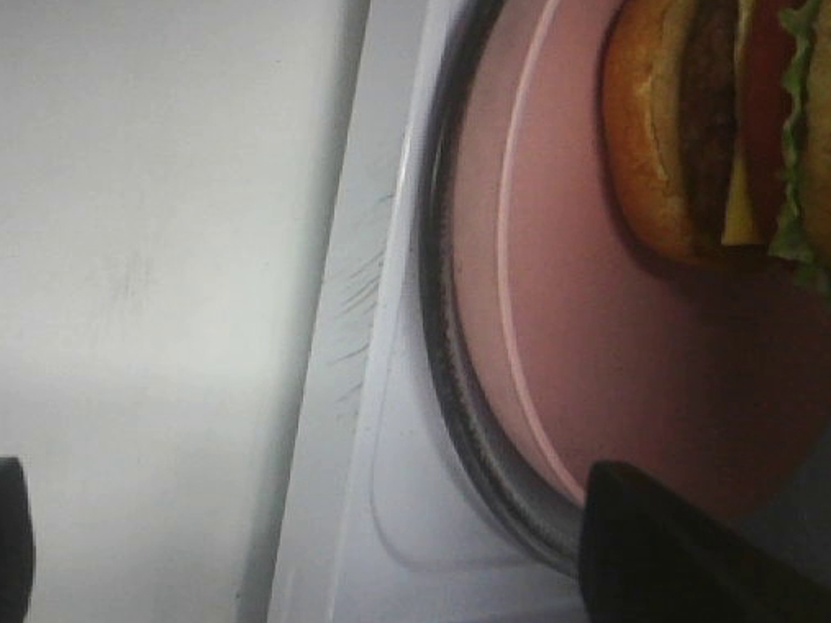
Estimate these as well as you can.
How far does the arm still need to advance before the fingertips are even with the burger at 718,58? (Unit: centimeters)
Around 12.9 cm to go.

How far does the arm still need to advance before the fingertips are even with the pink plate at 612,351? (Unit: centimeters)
Around 14.4 cm to go.

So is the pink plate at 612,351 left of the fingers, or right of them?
I'd say right.

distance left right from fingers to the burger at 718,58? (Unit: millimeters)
114 mm to the right.

